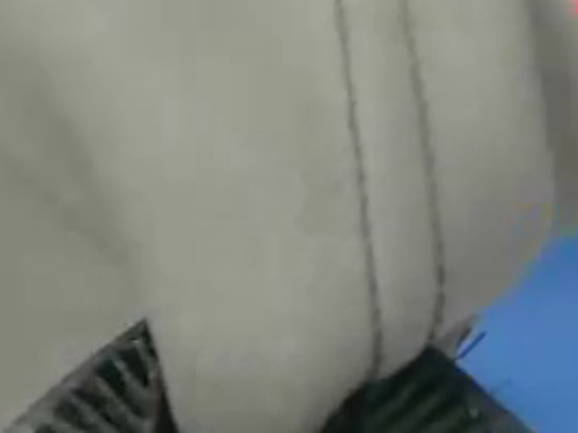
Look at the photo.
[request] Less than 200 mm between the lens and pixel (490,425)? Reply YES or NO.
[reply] YES
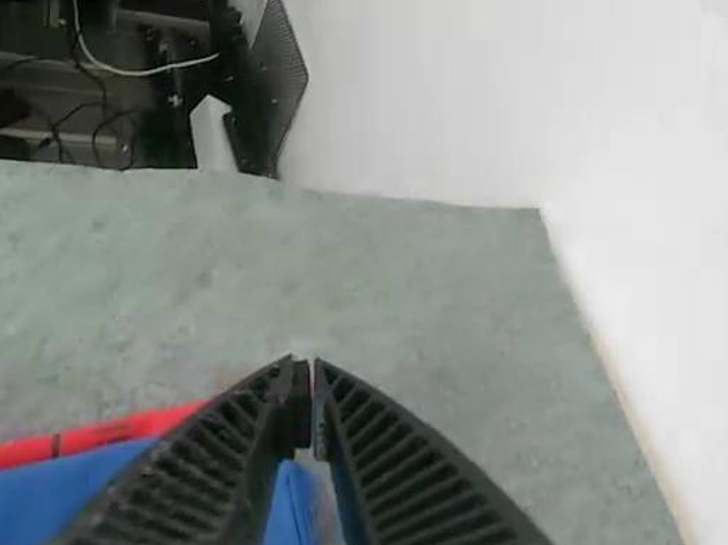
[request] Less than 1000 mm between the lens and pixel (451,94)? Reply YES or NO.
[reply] YES
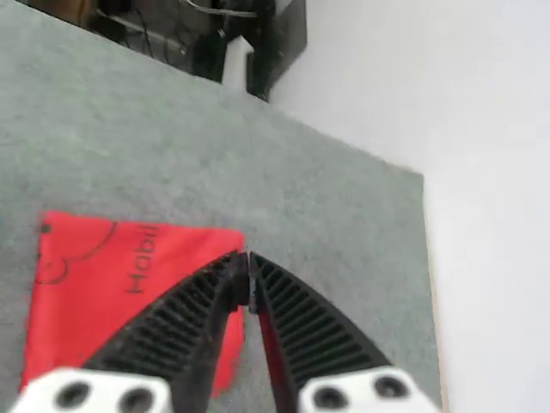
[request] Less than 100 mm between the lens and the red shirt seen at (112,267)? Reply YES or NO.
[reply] NO
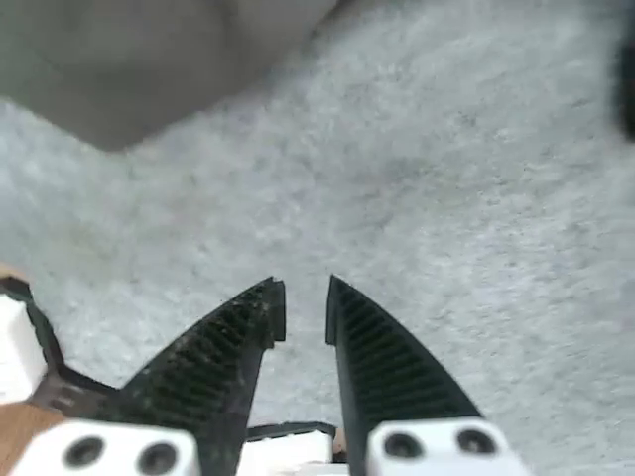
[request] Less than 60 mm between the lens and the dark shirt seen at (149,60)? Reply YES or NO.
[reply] NO
